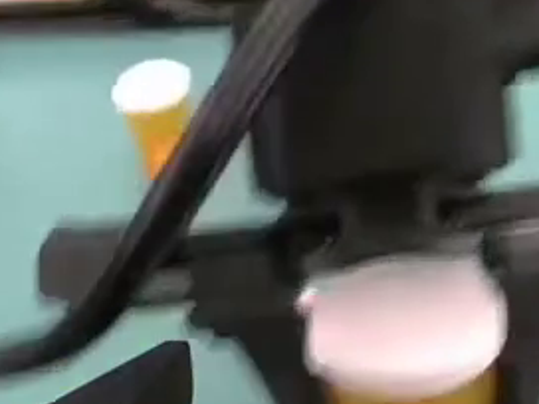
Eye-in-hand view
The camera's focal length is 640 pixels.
**Could you tell me the width of the white cap @ x=407, y=313, in cm?**
4.2 centimetres

